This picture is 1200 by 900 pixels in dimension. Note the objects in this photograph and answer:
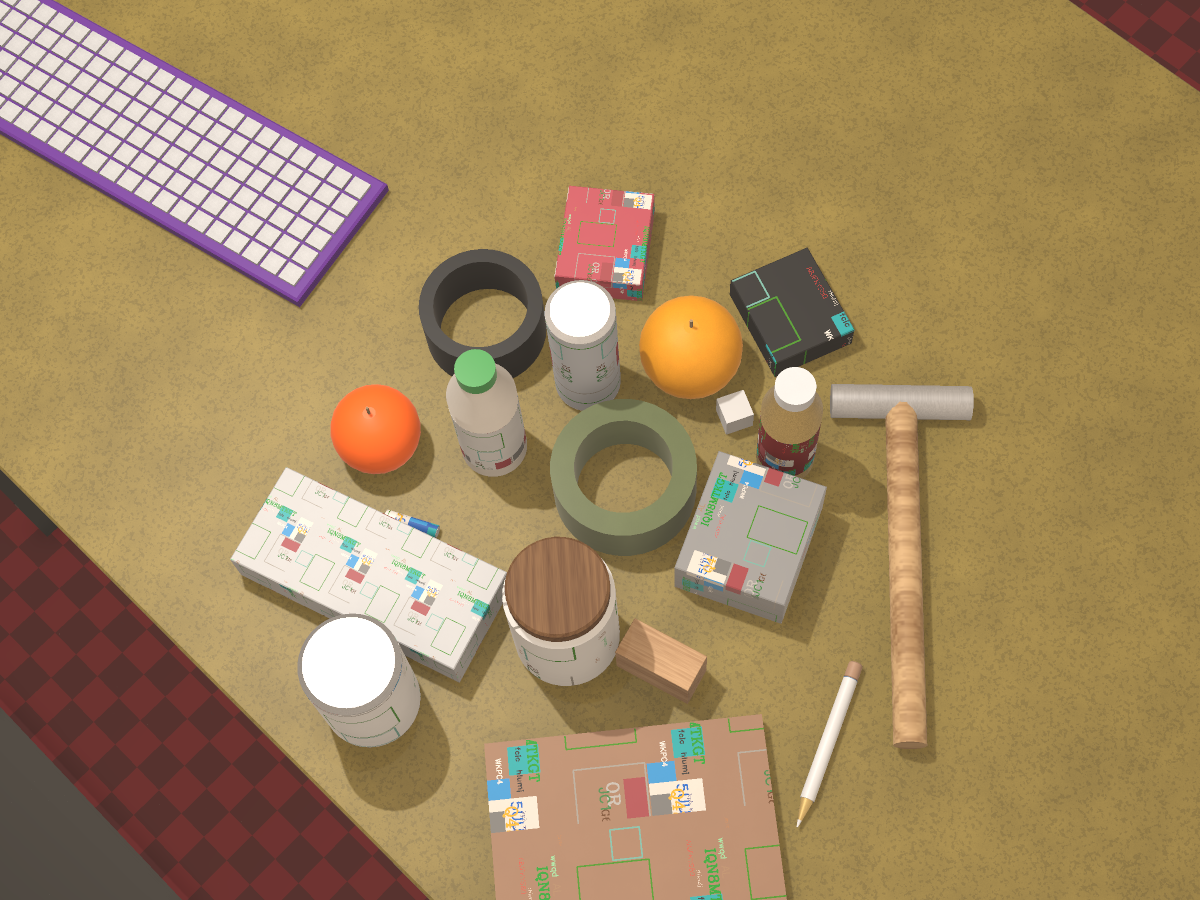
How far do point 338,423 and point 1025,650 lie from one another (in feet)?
1.82

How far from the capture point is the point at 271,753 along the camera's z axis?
232.7 cm

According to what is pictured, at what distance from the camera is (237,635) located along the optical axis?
1399mm

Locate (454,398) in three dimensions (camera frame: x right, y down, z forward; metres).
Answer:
(-0.108, -0.038, 1.337)

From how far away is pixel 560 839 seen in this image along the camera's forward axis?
1313 mm

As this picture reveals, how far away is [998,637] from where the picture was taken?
54.10 inches

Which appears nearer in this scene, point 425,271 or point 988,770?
point 988,770

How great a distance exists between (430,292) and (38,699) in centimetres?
118.5

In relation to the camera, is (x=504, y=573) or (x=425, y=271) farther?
(x=425, y=271)

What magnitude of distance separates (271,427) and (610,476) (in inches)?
10.96

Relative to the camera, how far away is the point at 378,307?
4.921 feet

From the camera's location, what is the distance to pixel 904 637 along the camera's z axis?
135.1cm

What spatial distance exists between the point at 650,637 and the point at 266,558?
300 millimetres

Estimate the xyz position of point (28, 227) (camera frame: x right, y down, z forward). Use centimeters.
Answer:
(-48.7, -19.0, 154.2)

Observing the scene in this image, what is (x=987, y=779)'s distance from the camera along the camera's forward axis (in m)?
1.33

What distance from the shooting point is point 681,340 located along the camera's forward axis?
4.580 ft
